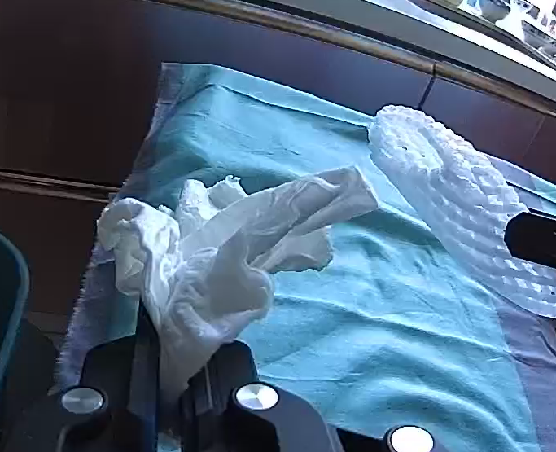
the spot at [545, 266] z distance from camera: 201 mm
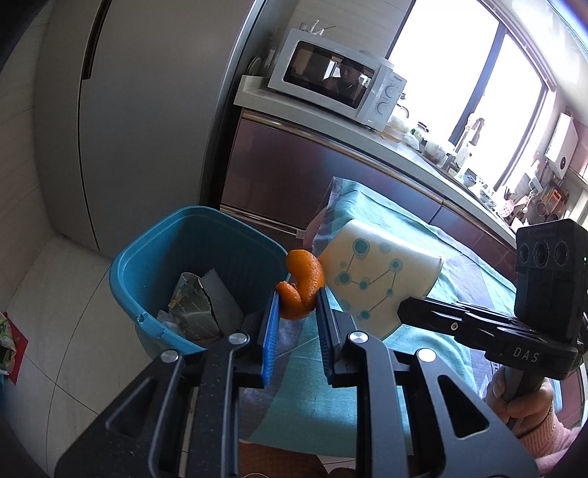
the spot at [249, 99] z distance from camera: 510 mm
